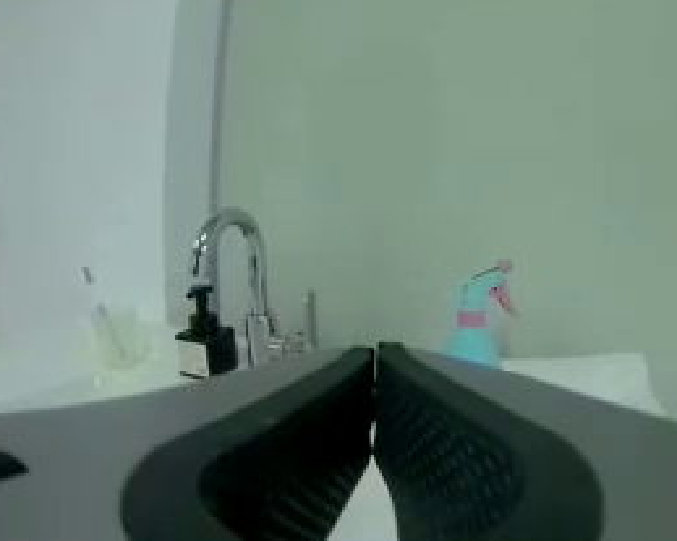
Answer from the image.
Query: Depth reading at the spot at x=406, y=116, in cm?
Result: ~64.0 centimeters.
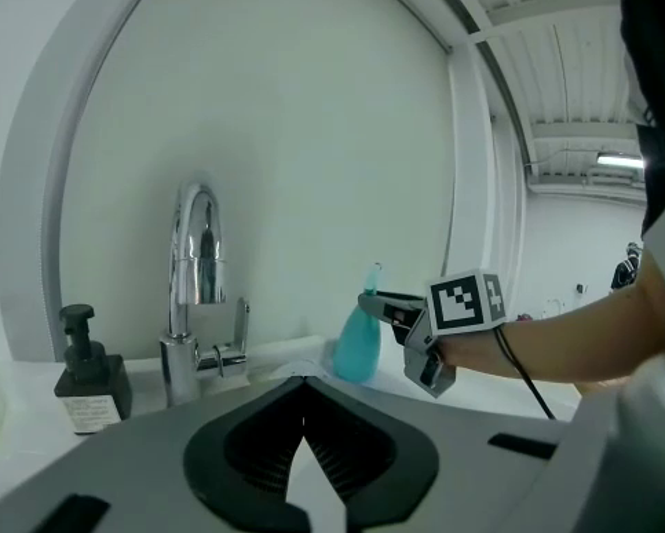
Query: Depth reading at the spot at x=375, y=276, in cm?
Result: ~35.3 centimeters.
